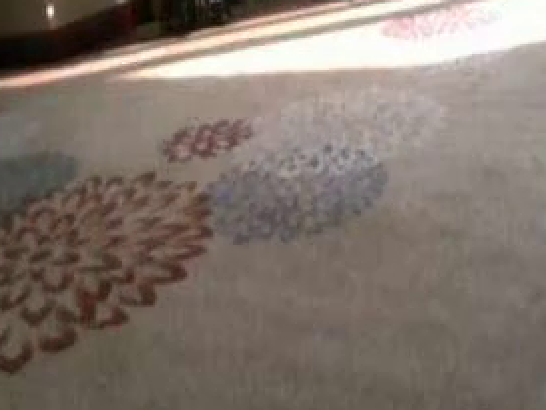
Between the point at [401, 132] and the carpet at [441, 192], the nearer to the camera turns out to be the carpet at [441, 192].
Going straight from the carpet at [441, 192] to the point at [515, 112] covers 30.6 cm.
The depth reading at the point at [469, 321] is 66.6 cm.
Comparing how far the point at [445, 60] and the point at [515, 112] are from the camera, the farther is the point at [445, 60].
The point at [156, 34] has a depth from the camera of 255.8 cm.
